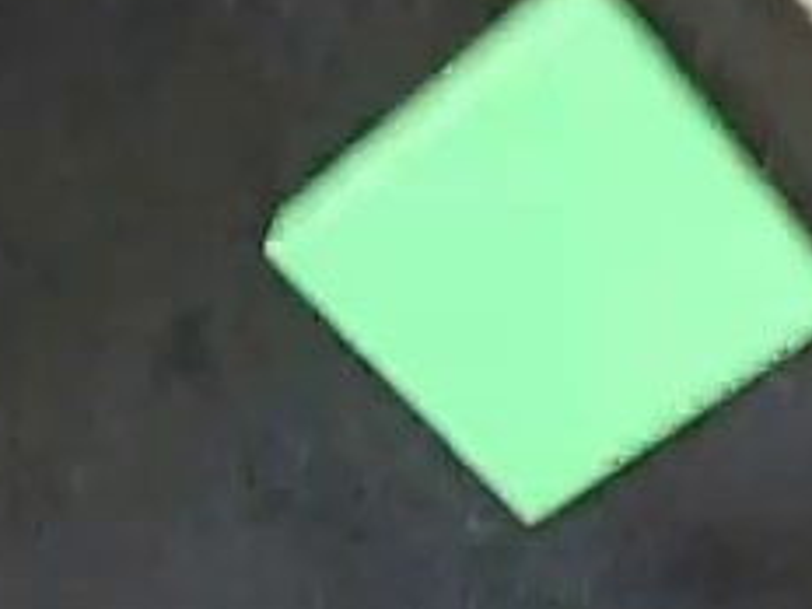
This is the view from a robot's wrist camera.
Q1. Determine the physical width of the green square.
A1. About 36 mm.

